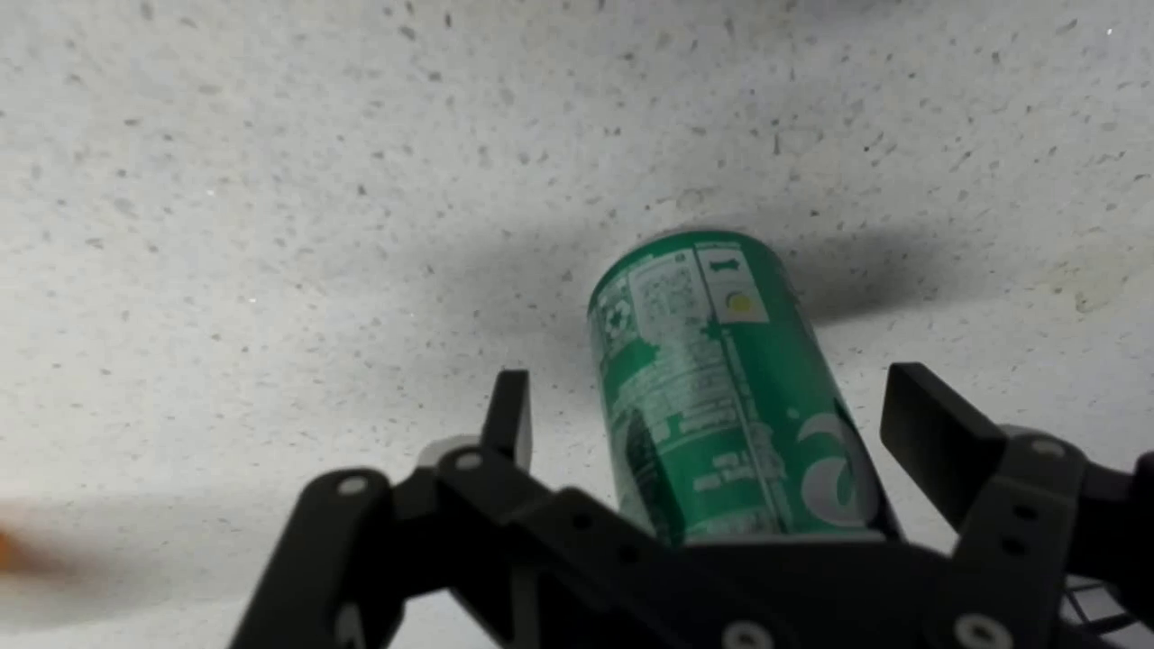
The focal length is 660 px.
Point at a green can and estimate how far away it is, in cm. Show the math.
Location: (721, 388)
Edges: (604, 414), (831, 375)
Apparent size = √((831 − 604)² + (414 − 375)²) = 230 px
Physical size ≈ 5.3 cm
Distance = focal length × physical size / apparent size = 660 × 5.3 / 230 = 15.2 cm
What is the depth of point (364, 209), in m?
0.158
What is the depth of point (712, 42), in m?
0.138
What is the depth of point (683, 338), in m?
0.148
